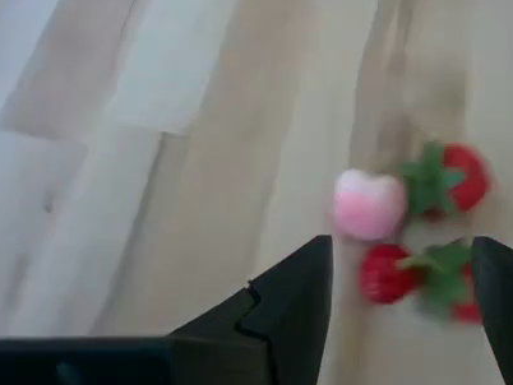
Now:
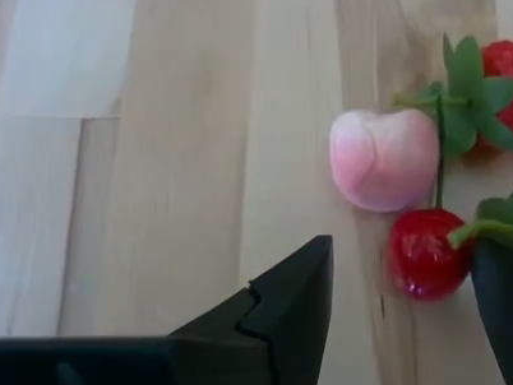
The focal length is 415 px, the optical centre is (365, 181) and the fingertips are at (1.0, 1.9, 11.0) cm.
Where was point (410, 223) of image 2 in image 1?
[379, 251]
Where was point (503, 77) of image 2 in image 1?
[455, 168]
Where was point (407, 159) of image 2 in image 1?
[384, 209]
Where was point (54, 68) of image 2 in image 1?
[150, 92]
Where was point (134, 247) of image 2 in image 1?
[181, 235]
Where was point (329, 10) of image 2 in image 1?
[351, 91]
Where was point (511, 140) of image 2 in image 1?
[453, 209]
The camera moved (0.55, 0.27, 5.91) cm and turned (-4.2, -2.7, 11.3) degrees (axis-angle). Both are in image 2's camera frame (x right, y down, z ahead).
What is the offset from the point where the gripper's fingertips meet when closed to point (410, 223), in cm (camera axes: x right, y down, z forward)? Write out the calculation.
Same point in image 1: (379, 251)
Lens distortion: small
Without the rotation = (379, 251) rotated by (4.2, 2.7, -11.3) degrees = (409, 214)
Parallax in y = 214 − 223 = -9 px, too small to triangulate
Depth ≈ 11.4 cm
Right of the camera = (x − centre x) × depth ÷ focal length = (410 − 365) × 11.4 ÷ 415 = 1.2 cm
Down from the camera = (y − centre y) × depth ÷ focal length = (223 − 181) × 11.4 ÷ 415 = 1.2 cm
Offset = (right, down, depth) − fingertips = (1.2, 1.2, 11.4) − (1.0, 1.9, 11.0) = (0.2, -0.7, 0.4) cm
Between the fingers? maybe
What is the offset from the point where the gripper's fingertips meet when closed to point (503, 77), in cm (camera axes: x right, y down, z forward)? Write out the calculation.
Same point in image 1: (455, 168)
Lens distortion: small
Without the rotation = (455, 168) rotated by (4.2, 2.7, -11.3) degrees = (469, 118)
Parallax in y = 118 − 77 = 41 px
Pixels from centre = 118 − 181 = -63 px
Depth = (focal length × move down − pixels from centre × move ahead) ÷ parallax = (415 × 0.27 − (-63) × 5.91) ÷ 41 = (112.05 − (-372.33)) ÷ 41 = 484.38 ÷ 41 = 11.8 cm
Right of the camera = (x − centre x) × depth ÷ focal length = (503 − 365) × 11.8 ÷ 415 = 3.9 cm
Down from the camera = (y − centre y) × depth ÷ focal length = (77 − 181) × 11.8 ÷ 415 = -3.0 cm
Offset = (right, down, depth) − fingertips = (3.9, -3.0, 11.8) − (1.0, 1.9, 11.0) = (2.9, -4.9, 0.8) cm
Between the fingers? no
